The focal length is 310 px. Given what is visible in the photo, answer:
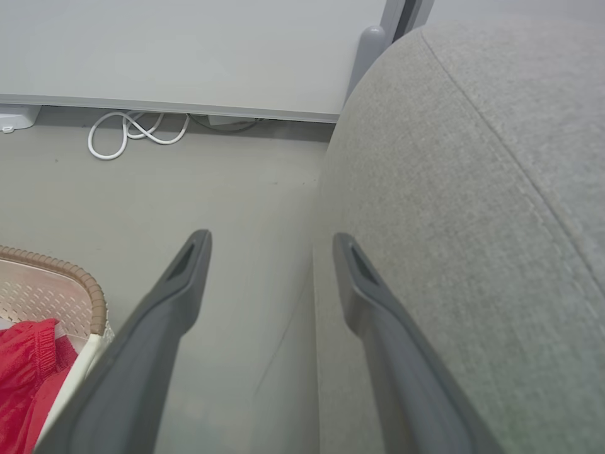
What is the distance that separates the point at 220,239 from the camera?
1.591 ft

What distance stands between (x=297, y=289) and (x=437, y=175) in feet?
1.084

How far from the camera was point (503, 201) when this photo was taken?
120mm

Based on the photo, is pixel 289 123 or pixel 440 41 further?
pixel 289 123

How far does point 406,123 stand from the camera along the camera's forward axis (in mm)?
184

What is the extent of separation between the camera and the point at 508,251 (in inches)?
4.34

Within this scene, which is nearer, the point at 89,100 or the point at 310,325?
the point at 310,325

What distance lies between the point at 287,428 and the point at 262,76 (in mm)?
541

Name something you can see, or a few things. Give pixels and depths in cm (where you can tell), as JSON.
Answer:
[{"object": "coiled white cable", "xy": [134, 133]}, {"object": "seat", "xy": [503, 190], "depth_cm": 12.2}, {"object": "small white box", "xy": [9, 116], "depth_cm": 56.3}]

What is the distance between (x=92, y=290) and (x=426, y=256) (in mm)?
256

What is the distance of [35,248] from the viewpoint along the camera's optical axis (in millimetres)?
426

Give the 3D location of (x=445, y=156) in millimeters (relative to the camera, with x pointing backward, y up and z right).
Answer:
(-150, 33, 67)

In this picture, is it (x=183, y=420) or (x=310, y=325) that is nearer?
(x=183, y=420)

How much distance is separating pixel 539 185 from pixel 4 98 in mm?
822

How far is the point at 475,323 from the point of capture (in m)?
0.109

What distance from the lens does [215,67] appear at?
528 mm

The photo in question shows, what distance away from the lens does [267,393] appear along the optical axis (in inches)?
14.16

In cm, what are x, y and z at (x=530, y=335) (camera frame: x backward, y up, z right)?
(-9.5, -3.2, 6.7)
